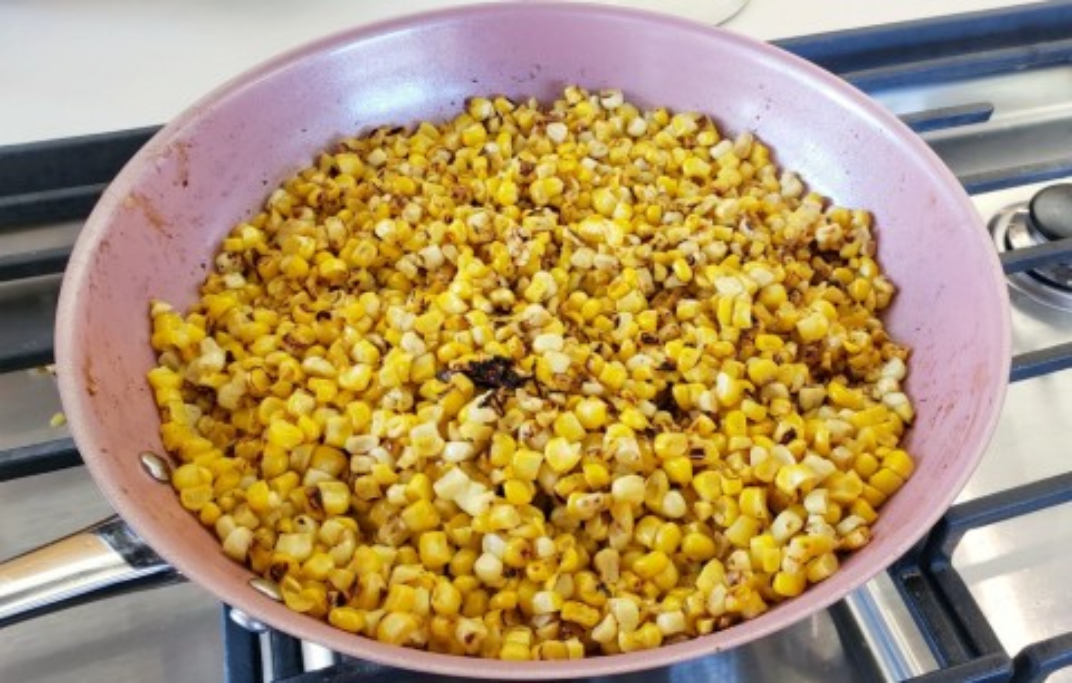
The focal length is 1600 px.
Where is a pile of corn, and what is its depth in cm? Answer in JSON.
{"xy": [539, 382], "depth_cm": 50.1}
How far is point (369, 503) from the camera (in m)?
0.49
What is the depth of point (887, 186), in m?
0.55
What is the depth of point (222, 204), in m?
0.55
